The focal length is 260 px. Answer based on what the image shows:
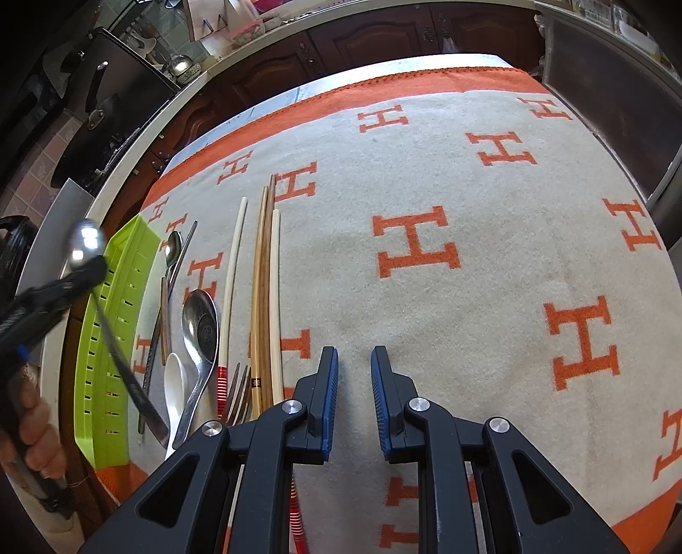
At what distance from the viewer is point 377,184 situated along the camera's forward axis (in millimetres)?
176

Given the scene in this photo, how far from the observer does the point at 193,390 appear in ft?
0.51

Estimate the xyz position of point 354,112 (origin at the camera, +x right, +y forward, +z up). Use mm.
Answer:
(2, 229, 188)

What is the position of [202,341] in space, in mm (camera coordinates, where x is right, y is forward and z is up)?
(-113, 172, -38)

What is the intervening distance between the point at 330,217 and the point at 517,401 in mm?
159

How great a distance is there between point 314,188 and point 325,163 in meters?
0.03

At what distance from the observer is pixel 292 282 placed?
166 millimetres

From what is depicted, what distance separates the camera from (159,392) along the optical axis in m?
0.17

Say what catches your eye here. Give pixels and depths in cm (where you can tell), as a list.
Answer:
- cream cloth (426, 171): 16.7 cm
- fork (239, 392): 13.7 cm
- big metal spoon (200, 328): 17.7 cm
- green tray (104, 402)
- white spoon (175, 384): 15.8 cm

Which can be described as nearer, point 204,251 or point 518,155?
point 518,155

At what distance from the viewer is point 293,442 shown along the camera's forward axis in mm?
68

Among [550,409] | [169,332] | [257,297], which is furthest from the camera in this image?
[169,332]

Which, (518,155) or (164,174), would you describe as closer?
(518,155)

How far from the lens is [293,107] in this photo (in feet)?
0.93

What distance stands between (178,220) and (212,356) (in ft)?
0.66

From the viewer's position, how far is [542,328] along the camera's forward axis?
0.11m

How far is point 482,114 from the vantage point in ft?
0.58

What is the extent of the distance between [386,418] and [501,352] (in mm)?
71
